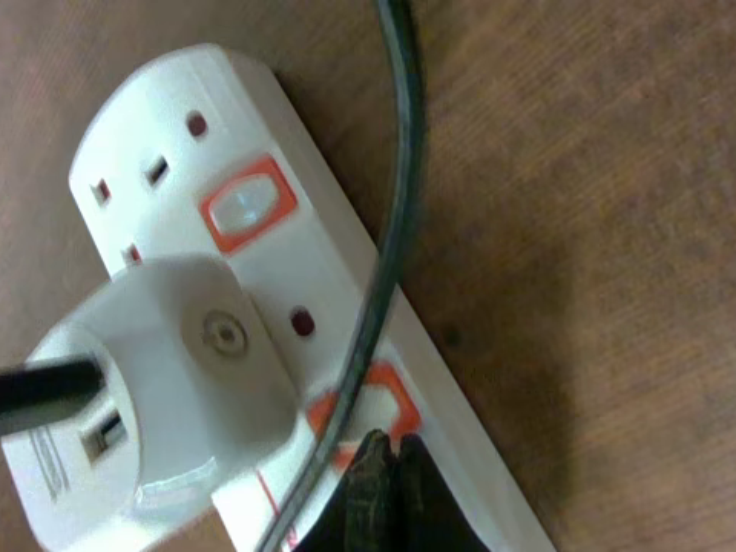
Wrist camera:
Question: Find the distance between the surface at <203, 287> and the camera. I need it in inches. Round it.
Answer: 4 in.

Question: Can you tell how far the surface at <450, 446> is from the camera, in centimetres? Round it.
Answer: 10 cm.

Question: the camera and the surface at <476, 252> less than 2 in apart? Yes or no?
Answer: No.

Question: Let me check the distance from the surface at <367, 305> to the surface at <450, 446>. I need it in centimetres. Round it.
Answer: 3 cm.

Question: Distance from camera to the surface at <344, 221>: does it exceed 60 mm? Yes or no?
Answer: Yes.

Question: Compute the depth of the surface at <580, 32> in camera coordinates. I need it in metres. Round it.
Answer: 0.10 m.

